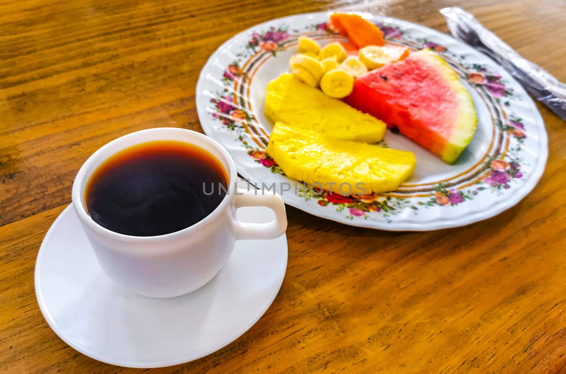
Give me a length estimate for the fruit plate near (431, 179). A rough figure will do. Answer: Around 27 cm, longest side.
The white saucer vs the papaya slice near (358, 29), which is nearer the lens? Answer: That's the white saucer.
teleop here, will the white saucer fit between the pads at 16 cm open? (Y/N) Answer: Y
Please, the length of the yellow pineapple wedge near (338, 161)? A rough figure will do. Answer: Roughly 10 cm.
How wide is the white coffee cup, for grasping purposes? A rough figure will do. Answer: I'd estimate 8 cm.
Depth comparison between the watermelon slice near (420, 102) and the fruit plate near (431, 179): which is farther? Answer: The watermelon slice is farther.
